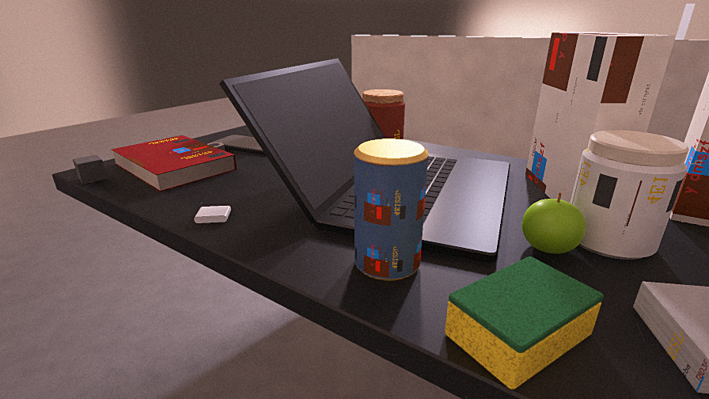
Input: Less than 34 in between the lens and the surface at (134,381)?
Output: no
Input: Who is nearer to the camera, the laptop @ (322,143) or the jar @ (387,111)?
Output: the laptop
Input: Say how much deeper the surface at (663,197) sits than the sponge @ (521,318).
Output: approx. 4.0 in
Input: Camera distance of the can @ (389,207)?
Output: approx. 13.2 in
